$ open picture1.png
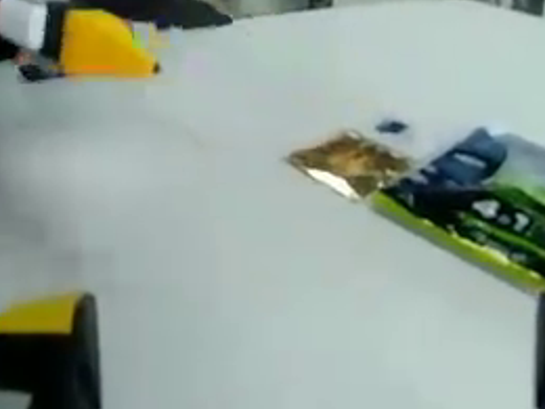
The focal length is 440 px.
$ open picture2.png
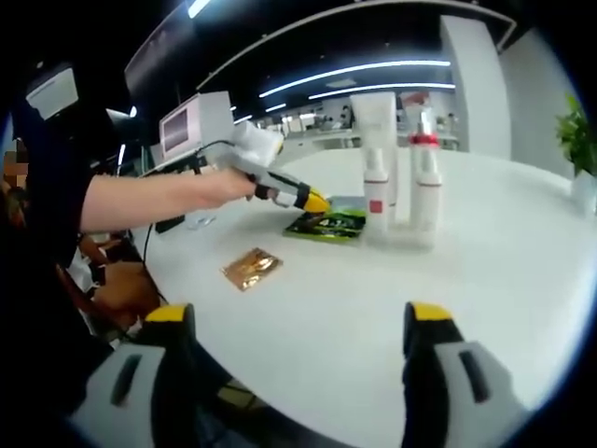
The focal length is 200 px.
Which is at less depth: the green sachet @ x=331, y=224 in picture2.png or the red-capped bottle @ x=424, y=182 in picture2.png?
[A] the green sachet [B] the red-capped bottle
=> B
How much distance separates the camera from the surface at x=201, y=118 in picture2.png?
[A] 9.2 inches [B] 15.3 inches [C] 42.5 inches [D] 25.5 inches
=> D
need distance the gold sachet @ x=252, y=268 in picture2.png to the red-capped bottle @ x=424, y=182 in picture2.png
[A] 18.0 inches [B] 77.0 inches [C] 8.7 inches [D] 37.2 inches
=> C
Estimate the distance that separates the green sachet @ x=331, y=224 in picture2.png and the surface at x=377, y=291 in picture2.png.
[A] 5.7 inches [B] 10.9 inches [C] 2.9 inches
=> A
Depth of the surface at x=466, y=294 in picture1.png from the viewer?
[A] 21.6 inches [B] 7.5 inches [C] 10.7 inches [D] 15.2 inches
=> B
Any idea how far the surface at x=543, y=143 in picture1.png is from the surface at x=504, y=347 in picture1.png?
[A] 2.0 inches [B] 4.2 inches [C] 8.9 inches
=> C
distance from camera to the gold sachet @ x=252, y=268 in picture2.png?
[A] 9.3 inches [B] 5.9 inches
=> A
